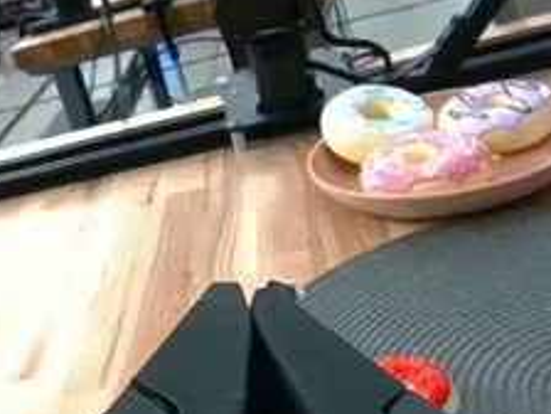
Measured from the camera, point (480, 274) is 18 inches away.
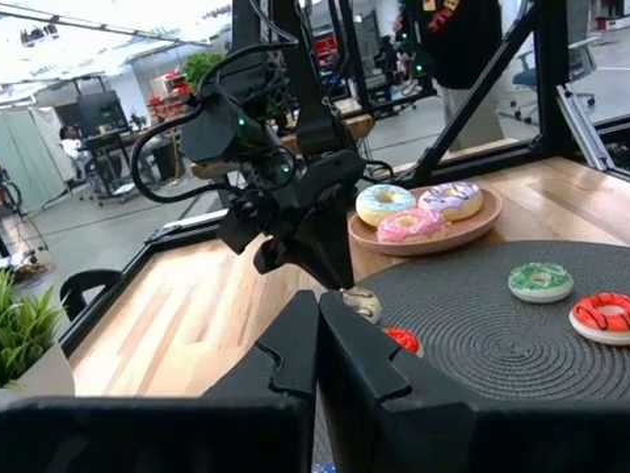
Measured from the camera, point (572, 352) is 13 inches away.
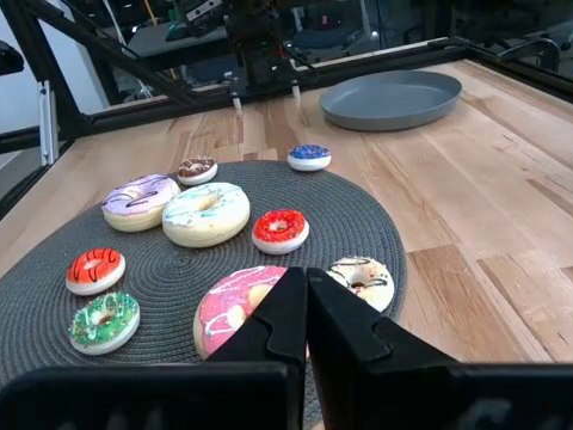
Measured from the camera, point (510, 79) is 23 inches away.
